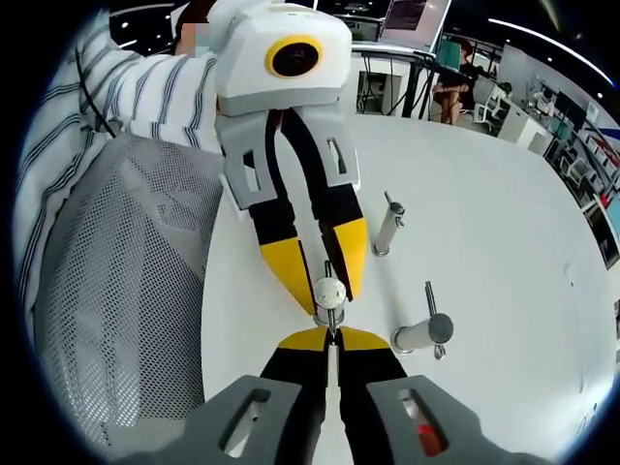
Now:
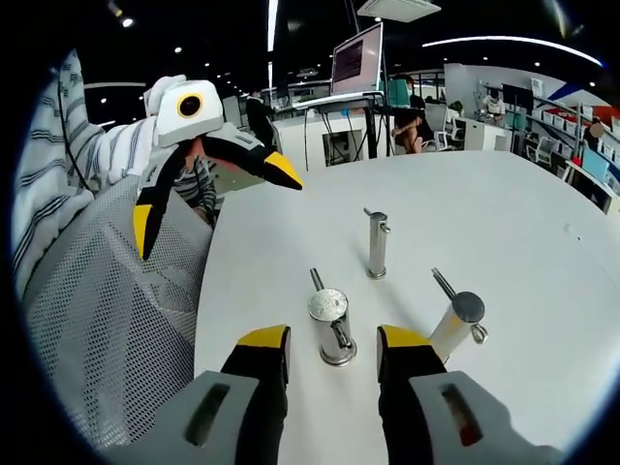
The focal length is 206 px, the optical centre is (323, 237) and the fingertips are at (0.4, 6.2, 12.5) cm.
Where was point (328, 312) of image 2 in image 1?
[328, 300]
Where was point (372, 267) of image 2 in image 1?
[377, 244]
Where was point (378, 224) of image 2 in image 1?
[393, 215]
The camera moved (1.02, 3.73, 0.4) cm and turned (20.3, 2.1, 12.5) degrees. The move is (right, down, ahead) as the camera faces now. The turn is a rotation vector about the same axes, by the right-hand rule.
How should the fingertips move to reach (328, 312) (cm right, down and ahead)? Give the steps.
In image 1: (328, 300)
Lens distortion: small
Without the rotation = (328, 300) rotated by (-20.3, -2.1, -12.5) degrees = (346, 391)
Shift in y = 391 - 312 = 79 px
Pixels from centre = 391 - 237 = 154 px
Depth = (focal length * move down - pixels from centre * move ahead) / shift = (206 * 3.73 - 154 * 0.4) / 79 = (768.38 - 61.6) / 79 = 706.78 / 79 = 8.9 cm
Right of the camera = (x - centre x) * depth / focal length = (328 - 323) * 8.9 / 206 = 0.2 cm
Down from the camera = (y - centre y) * depth / focal length = (312 - 237) * 8.9 / 206 = 3.2 cm
From the fingertips = (right, down, depth) - fingertips = (0.2, 3.2, 8.9) - (0.4, 6.2, 12.5) = (-0.2, -3.0, -3.6) cm
Would the fingertips close on that exact spot? no
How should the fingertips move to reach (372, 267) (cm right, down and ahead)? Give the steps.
In image 1: (377, 244)
Lens distortion: small
Without the rotation = (377, 244) rotated by (-20.3, -2.1, -12.5) degrees = (381, 308)
Shift in y = 308 - 267 = 41 px
Pixels from centre = 308 - 237 = 71 px
Depth = (focal length * move down - pixels from centre * move ahead) / shift = (206 * 3.73 - 71 * 0.4) / 41 = (768.38 - 28.4) / 41 = 739.98 / 41 = 18.0 cm
Right of the camera ≈ 4.4 cm
Down from the camera ≈ 2.8 cm
From the fingertips = (right, down, depth) - fingertips = (4.4, 2.8, 18.0) - (0.4, 6.2, 12.5) = (4.0, -3.4, 5.5) cm
Would the fingertips close on that exact spot? no
